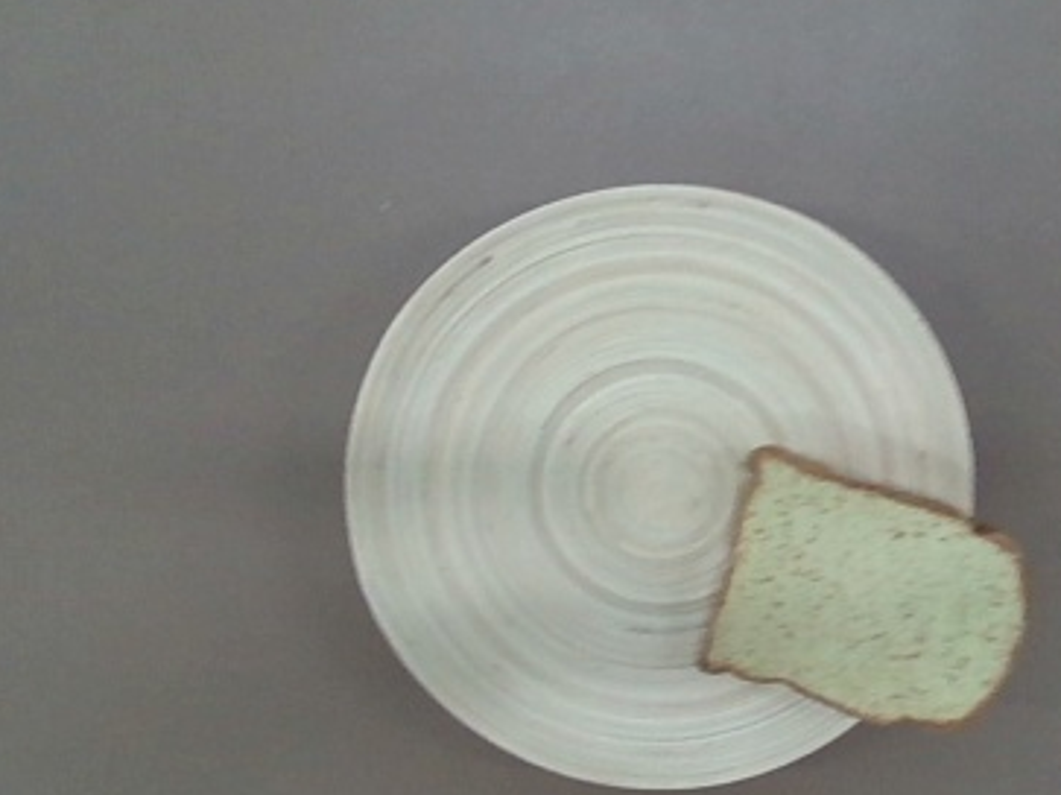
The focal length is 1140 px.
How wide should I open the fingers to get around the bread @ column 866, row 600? 139 millimeters.
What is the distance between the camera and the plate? 556 millimeters.
